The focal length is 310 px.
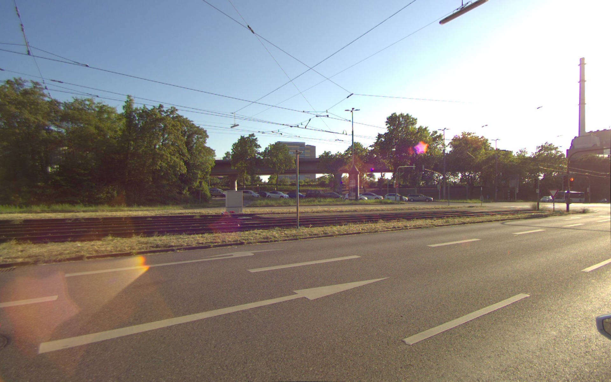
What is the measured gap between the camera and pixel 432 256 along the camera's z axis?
7401mm

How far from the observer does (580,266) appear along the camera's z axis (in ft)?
21.6

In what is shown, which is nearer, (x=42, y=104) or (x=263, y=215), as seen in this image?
(x=263, y=215)

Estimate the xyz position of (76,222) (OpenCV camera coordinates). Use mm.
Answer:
(-9956, 1218, 13480)

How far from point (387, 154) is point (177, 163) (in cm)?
4288

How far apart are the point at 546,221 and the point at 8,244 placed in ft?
72.9

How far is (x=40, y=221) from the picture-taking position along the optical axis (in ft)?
45.8

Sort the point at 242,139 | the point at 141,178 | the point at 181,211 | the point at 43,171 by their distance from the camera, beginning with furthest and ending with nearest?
the point at 242,139 > the point at 141,178 > the point at 43,171 > the point at 181,211

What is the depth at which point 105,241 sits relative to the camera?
823cm

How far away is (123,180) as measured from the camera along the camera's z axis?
35.3 meters

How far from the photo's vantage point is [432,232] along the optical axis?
39.9 feet

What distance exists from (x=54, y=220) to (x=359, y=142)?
61294mm

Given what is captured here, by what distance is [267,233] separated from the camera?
34.4 feet

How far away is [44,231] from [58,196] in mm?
23498

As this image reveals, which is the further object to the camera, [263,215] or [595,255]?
[263,215]

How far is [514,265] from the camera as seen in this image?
21.6ft

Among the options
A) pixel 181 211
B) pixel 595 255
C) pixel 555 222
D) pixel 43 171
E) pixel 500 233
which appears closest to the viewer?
pixel 595 255

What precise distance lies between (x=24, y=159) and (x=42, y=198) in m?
5.24

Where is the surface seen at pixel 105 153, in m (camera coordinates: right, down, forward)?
(-21.64, -4.08, 33.48)

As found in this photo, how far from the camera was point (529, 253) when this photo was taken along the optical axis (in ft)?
26.2

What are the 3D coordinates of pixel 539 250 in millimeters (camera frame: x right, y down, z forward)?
(6164, 1449, 8331)

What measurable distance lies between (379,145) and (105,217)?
56984 mm

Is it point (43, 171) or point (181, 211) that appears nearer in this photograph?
point (181, 211)
